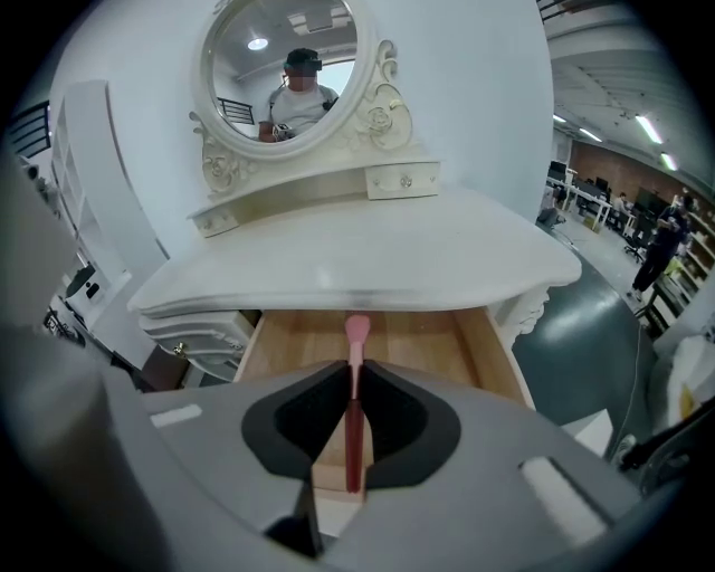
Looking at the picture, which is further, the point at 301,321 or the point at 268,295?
the point at 301,321

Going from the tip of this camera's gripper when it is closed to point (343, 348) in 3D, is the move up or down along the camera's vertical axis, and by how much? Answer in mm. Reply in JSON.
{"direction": "down", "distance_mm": 50}

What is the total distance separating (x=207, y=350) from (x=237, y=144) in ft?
1.82

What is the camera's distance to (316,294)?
0.18 meters

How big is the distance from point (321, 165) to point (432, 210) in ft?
1.09

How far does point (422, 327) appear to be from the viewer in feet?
0.86

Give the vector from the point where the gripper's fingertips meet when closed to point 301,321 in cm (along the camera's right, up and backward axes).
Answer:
(-9.9, -1.7, -19.2)

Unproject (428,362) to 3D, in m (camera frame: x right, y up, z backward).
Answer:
(0.100, -0.114, -0.220)

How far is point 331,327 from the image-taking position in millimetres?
287

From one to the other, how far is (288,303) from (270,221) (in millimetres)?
314

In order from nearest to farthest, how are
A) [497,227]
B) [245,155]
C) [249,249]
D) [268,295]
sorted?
[268,295], [497,227], [249,249], [245,155]

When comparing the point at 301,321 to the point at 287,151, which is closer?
the point at 301,321

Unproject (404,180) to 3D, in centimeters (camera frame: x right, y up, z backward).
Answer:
(10.3, 22.8, -33.4)

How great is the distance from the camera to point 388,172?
0.33 metres

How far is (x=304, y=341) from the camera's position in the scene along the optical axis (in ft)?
0.89

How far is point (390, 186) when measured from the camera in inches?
13.68

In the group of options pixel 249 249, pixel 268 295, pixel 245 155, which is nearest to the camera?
pixel 268 295

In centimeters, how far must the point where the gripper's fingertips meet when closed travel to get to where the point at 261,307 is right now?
14.5

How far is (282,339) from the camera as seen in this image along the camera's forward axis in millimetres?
253

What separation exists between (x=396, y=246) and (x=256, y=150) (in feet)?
1.65

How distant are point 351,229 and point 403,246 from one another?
0.338 ft

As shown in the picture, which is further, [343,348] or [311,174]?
[311,174]

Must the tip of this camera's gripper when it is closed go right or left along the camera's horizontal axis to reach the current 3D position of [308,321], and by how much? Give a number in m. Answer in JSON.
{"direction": "left", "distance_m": 0.084}

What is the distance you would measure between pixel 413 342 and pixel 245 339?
0.843ft

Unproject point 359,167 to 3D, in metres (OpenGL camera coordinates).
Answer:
(0.001, 0.249, -0.321)

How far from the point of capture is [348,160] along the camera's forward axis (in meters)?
0.40

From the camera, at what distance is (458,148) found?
0.37 metres
